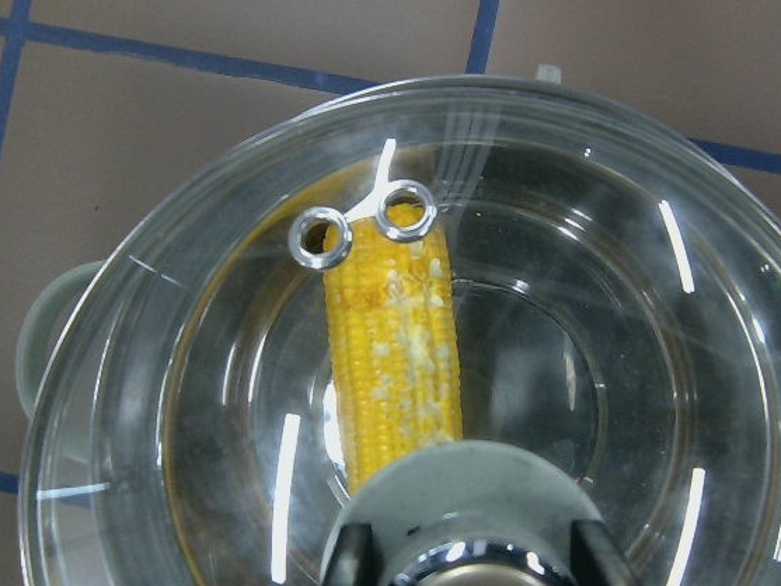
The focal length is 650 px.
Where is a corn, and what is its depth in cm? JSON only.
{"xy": [393, 365], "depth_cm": 24.2}
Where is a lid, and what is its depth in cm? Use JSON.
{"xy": [644, 337], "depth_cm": 26.2}
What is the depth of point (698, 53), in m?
0.334
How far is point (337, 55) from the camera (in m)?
0.339
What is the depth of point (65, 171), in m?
0.343
